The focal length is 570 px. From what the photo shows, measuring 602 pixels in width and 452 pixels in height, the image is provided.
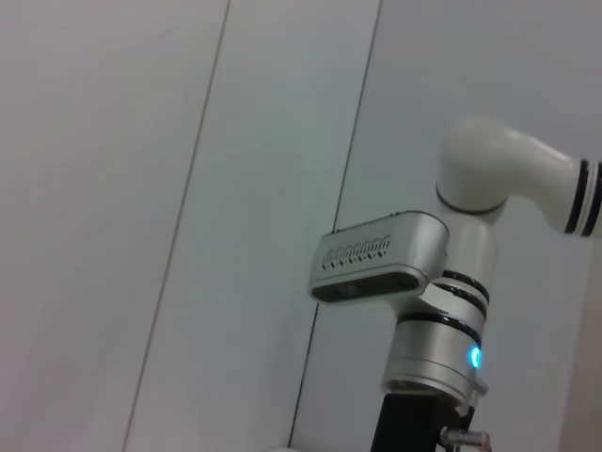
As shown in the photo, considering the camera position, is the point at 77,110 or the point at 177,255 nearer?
the point at 77,110

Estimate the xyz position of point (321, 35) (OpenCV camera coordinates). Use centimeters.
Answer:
(3.9, -28.4, 84.4)

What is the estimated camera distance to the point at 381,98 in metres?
0.99

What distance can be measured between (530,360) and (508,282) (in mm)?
114

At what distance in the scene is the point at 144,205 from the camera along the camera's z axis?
57.3 centimetres

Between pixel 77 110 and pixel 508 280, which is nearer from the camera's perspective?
pixel 77 110

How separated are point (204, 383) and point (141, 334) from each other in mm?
140

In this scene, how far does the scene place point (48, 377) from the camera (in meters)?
0.50

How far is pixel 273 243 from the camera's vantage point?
0.80 m

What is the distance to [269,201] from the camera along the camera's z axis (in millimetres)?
777

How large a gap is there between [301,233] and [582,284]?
0.41m

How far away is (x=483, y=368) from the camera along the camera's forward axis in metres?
0.83

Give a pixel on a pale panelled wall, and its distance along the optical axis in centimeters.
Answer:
(142, 188), 56.9 centimeters

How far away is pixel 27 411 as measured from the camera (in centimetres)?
48.7

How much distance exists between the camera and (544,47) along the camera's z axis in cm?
92.2

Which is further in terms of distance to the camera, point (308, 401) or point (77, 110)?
point (308, 401)

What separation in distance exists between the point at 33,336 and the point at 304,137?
480mm

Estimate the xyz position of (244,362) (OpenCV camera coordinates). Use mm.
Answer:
(-68, 179, 769)
